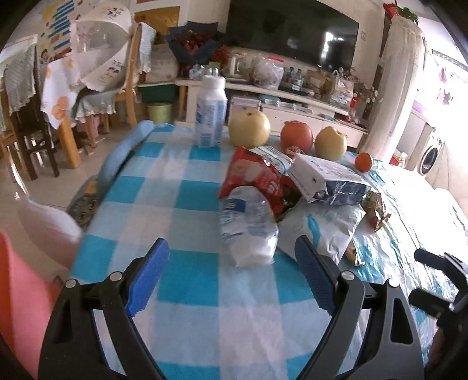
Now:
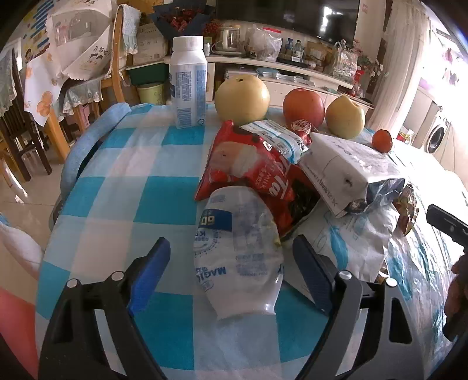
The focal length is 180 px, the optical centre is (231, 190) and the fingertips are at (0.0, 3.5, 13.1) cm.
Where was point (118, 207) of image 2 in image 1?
[159, 197]
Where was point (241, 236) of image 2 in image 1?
[250, 215]
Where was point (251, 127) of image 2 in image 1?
[256, 150]
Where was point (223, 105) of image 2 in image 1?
[236, 133]
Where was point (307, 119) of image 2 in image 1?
[298, 145]
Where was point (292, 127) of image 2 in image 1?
[286, 151]
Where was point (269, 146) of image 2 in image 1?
[268, 163]
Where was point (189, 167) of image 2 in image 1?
[212, 176]
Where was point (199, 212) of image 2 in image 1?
[222, 203]
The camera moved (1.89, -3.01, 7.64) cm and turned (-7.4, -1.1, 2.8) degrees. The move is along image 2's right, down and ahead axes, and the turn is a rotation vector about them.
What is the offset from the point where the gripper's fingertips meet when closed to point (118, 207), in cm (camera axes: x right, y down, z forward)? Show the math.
Match in image 1: (159, 197)
Lens distortion: too large to triangulate
Depth by eye ≈ 14.6 cm
Right of the camera ≈ -10.7 cm
Down from the camera ≈ 1.5 cm
From the fingertips = (right, down, depth) − fingertips = (-10.7, 1.5, 14.6) − (0.0, 3.5, 13.1) = (-10.7, -2.0, 1.5) cm
If I closed now, would that point be between the fingertips? no
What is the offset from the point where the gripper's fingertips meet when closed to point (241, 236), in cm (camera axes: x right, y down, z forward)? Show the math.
Match in image 1: (250, 215)
Lens distortion: small
Without the rotation = (250, 215) rotated by (7.4, 1.1, -2.8) degrees = (254, 191)
Parallax in y = 191 − 236 = -45 px
Pixels from centre = 191 − 190 = 1 px
Depth = (focal length × move down − pixels from centre × move ahead) ÷ parallax = (180 × (-3.01) − 1 × 7.64) ÷ (-45) = (-541.8 − 7.64) ÷ (-45) = -549.44 ÷ (-45) = 12.2 cm
Right of the camera = (x − centre x) × depth ÷ focal length = (241 − 231) × 12.2 ÷ 180 = 0.7 cm
Down from the camera = (y − centre y) × depth ÷ focal length = (236 − 190) × 12.2 ÷ 180 = 3.1 cm
From the fingertips = (right, down, depth) − fingertips = (0.7, 3.1, 12.2) − (0.0, 3.5, 13.1) = (0.7, -0.4, -0.9) cm
If I closed now, would that point be between the fingertips? yes
